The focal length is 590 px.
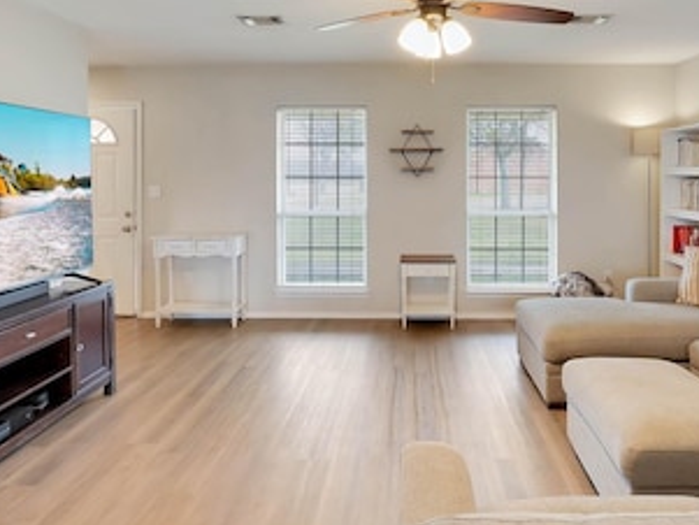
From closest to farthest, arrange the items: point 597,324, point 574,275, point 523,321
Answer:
point 597,324, point 523,321, point 574,275

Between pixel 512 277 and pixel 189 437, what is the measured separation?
3520 millimetres

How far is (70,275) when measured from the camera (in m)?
3.85

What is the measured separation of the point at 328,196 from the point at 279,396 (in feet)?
7.94

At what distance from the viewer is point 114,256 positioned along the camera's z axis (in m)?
5.97

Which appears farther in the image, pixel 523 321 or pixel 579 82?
pixel 579 82

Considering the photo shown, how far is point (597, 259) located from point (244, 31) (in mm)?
3857

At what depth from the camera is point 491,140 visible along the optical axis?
558 cm

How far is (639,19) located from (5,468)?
4.47 metres

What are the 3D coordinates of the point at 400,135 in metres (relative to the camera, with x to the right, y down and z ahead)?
(0.52, -1.25, 5.56)

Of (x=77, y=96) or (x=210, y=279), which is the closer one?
(x=77, y=96)

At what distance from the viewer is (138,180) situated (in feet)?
19.2

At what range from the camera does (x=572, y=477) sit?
108 inches

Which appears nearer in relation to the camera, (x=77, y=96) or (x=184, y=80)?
(x=77, y=96)

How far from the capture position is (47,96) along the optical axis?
385 cm

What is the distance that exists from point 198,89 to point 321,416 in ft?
11.7

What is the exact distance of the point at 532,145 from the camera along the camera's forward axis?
5.57 metres

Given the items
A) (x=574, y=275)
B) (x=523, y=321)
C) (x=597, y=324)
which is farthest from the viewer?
(x=574, y=275)

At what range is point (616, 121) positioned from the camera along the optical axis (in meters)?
5.39

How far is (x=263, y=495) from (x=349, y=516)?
0.42 metres

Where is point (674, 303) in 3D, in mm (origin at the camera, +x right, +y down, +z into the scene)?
(2306, 268, 4044)

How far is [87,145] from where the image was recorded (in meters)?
3.86

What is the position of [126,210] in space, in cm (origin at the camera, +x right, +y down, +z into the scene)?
(-212, -56, 588)
